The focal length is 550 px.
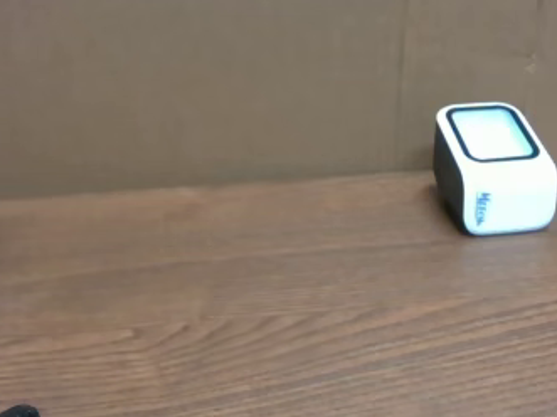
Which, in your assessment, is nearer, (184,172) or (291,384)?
(291,384)

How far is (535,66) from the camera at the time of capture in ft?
1.948

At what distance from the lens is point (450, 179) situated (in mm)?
513

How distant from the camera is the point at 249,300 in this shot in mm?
425

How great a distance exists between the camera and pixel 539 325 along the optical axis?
37.3 centimetres

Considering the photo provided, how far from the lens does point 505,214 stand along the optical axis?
47.8 centimetres

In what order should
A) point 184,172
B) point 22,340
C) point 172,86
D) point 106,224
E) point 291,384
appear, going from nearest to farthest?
point 291,384 < point 22,340 < point 106,224 < point 172,86 < point 184,172

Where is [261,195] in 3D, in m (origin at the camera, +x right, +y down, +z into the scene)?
(-0.017, -0.013, 0.597)

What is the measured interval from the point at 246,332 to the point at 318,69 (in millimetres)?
318

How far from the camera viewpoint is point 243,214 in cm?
56.1

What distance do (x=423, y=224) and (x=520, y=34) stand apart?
245 millimetres

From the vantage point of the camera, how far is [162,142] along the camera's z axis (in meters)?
0.625

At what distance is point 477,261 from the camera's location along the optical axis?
454 millimetres

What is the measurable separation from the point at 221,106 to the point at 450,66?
0.253 metres

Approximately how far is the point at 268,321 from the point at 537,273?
0.224 meters

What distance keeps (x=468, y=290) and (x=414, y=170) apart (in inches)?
9.66

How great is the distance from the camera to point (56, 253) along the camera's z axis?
20.15 inches

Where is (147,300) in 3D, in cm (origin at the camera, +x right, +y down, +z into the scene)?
(-10.2, 7.3, 43.5)

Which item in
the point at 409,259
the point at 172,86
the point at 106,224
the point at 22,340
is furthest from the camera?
the point at 172,86

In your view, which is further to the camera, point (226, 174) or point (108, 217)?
point (226, 174)

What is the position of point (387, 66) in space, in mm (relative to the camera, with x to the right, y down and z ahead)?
(119, -152, 591)

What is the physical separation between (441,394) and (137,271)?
27.3 centimetres

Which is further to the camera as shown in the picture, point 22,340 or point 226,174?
point 226,174
